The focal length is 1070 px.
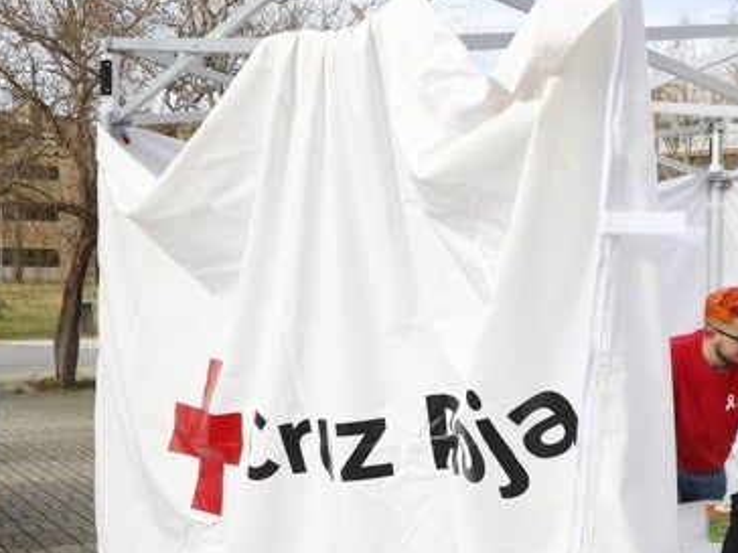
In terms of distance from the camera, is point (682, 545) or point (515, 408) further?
point (682, 545)

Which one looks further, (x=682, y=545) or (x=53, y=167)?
(x=53, y=167)

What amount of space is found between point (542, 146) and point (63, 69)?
1271 cm

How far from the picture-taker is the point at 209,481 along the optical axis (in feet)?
9.81

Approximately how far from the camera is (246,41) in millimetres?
3356

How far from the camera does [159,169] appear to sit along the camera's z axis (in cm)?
393

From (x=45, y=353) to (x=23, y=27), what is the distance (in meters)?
11.8

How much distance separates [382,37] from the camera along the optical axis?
8.18 ft

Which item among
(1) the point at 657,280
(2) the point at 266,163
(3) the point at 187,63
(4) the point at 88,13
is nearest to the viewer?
(1) the point at 657,280

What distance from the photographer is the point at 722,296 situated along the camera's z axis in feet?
13.9

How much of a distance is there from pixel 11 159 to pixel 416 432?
13107 millimetres

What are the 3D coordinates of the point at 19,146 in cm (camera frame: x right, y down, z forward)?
(-457, -167, 1431)

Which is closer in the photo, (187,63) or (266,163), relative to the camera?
(266,163)

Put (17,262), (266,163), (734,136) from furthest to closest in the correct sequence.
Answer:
(17,262), (734,136), (266,163)

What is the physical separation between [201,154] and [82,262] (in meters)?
12.5

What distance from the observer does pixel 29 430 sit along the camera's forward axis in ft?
38.7

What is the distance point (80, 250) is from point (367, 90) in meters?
13.0

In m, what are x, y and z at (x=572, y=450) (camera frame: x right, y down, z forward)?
(0.39, 0.33, 2.01)

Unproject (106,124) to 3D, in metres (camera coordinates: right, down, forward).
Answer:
(-0.89, -0.51, 3.73)

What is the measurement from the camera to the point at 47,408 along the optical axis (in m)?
13.9

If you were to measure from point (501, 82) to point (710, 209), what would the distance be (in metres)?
5.09

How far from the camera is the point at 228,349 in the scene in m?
2.91

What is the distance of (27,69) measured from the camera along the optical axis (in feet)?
45.8
